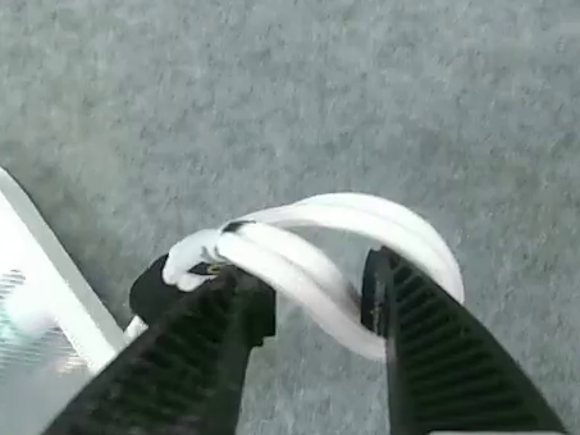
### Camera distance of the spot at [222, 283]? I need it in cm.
about 11.8 centimetres

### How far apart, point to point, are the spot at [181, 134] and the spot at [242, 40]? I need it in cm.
about 4.9 centimetres

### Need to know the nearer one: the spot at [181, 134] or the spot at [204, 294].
the spot at [204, 294]

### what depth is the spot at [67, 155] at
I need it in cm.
about 23.9 centimetres

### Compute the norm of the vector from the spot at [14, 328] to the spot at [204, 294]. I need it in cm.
about 14.5 centimetres

